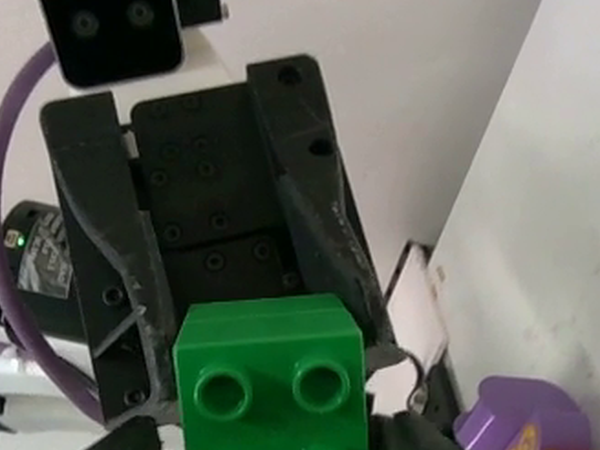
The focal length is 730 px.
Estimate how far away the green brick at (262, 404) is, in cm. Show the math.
True size ≈ 3.2 cm
Opposite edges: (182, 411), (364, 397)
Apparent size = sqrt((364 - 182)^2 + (411 - 397)^2) = 183 px
Distance = focal length * true size / apparent size = 730 * 3.2 / 183 = 12.8 cm
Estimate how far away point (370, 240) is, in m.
0.802
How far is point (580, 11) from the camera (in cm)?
51.7
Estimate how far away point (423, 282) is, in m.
0.712
